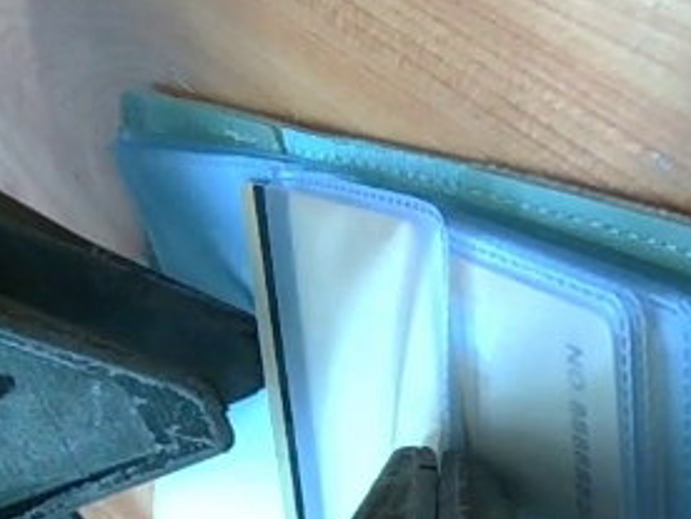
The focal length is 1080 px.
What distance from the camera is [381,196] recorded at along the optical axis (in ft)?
0.49

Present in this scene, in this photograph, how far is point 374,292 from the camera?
157 mm

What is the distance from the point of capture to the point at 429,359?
0.15m

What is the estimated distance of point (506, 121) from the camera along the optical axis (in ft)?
0.45

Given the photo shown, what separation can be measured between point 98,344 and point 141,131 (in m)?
0.06

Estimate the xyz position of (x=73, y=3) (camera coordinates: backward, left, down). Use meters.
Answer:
(-0.236, 0.056, -0.053)

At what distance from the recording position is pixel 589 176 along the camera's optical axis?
0.13 meters

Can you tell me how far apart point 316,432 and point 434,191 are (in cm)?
5.5

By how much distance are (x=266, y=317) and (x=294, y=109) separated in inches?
1.37

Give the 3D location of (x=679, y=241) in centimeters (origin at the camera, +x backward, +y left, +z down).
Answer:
(-11.3, -3.6, -0.2)

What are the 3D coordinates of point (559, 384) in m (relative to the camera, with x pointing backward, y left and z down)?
(-0.126, -0.026, 0.015)

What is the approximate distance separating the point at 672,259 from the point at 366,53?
6.0cm

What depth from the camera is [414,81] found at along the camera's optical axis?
0.487ft

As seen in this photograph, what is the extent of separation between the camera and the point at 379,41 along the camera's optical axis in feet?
0.50

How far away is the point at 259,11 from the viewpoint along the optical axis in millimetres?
176

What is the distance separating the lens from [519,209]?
13.5 cm
